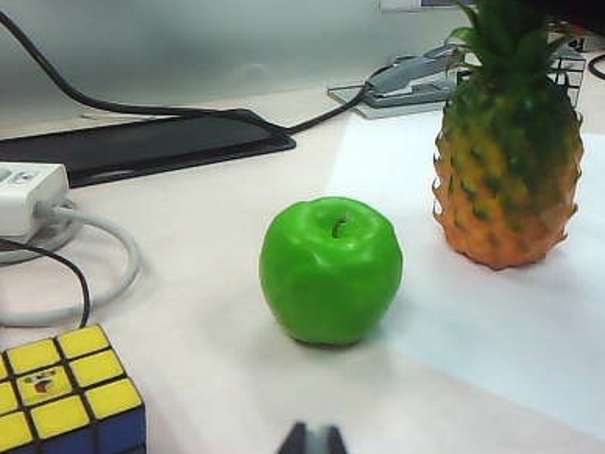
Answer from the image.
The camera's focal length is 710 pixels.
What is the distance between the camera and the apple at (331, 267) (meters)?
0.362 m

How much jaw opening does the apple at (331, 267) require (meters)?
0.076 m

